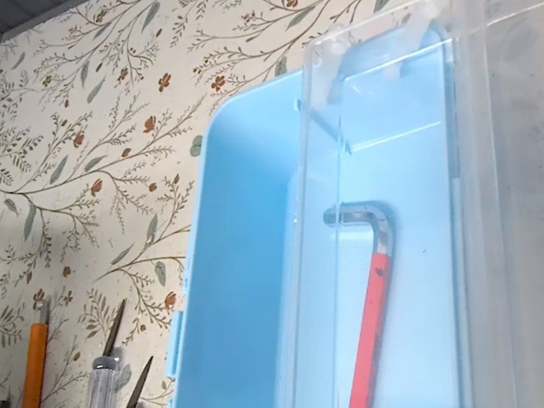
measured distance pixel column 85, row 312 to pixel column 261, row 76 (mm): 231
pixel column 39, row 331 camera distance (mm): 496
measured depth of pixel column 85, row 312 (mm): 475
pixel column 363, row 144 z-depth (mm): 332
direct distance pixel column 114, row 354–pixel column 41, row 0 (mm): 532
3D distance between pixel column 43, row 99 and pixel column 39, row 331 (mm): 271
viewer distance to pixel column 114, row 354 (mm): 432
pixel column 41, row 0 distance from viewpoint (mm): 802
